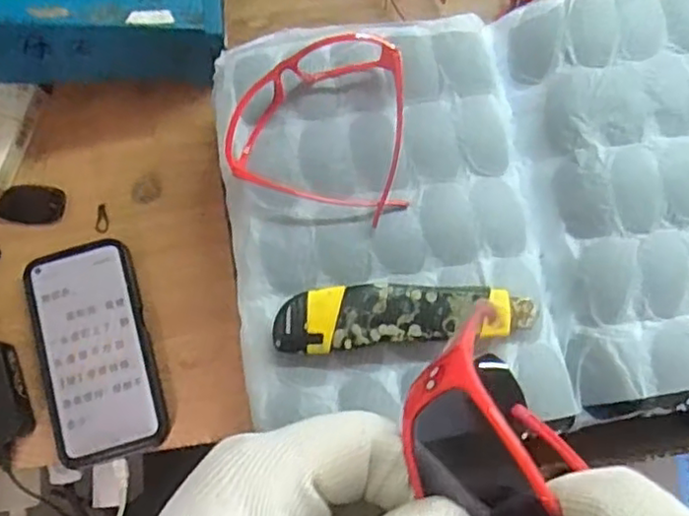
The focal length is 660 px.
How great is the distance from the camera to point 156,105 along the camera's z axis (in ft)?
1.844

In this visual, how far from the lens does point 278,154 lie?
441 mm

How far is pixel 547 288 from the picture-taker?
1.440 ft

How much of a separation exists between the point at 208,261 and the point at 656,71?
360 mm

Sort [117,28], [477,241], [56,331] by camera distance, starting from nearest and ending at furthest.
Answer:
1. [477,241]
2. [117,28]
3. [56,331]

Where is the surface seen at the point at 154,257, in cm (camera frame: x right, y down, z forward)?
(-15.2, 0.0, 54.0)

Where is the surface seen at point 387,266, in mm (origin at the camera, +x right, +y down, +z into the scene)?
(28, 5, 425)

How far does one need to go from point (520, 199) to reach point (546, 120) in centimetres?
5.5

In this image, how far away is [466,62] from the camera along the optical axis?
1.458ft

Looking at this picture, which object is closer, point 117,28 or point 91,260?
point 117,28

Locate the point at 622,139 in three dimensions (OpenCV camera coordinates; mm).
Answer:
(183, -78, 424)

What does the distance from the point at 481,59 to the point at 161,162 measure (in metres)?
0.275

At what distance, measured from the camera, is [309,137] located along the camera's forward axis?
444 millimetres

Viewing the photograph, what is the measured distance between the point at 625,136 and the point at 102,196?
40.7 cm

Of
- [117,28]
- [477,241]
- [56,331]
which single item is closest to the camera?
[477,241]

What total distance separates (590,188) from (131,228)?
35.8 centimetres

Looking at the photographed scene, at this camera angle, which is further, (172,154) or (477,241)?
(172,154)

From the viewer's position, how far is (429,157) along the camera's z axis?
0.437 metres

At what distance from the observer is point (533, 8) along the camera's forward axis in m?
0.453

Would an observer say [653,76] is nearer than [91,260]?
Yes

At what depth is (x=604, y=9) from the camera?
44.0cm

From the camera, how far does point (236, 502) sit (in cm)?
17.8

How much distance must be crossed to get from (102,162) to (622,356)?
430 mm
